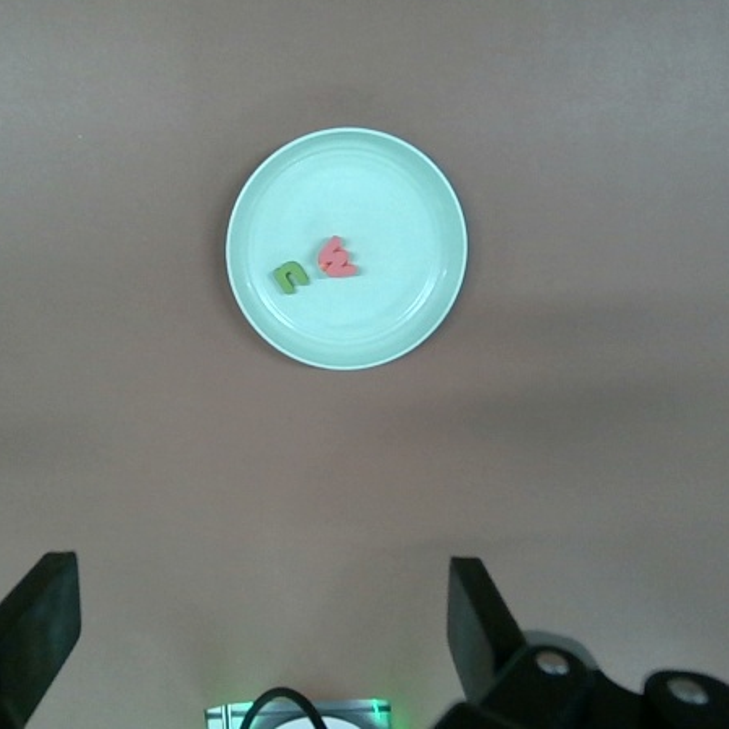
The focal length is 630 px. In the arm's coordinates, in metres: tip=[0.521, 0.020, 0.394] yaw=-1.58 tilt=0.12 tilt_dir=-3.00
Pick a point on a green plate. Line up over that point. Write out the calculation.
Green plate: pixel (393, 194)
Going straight down, the gripper lands at: (285, 306)
Error right in the picture ≈ 0.092 m
Error up in the picture ≈ 0.094 m
Picture right, in the arm's axes = (cos(yaw), sin(yaw)) = (cos(-1.58), sin(-1.58)) = (-0.009, -1.000)
Picture up, in the arm's axes = (-sin(yaw), cos(yaw)) = (1.000, -0.009)
Move = error right × picture right + error up × picture up = 0.092 × (-0.009, -1.000) + 0.094 × (1.000, -0.009) = (0.093, -0.093) m
New position = tip + move = (0.521, 0.020) + (0.093, -0.093) = (0.614, -0.073) m
Length of the move = √(0.093² + (-0.093)²) = 0.132 m
Lined up already (within 0.02 m)? 0.132 ≥ 0.02, so no
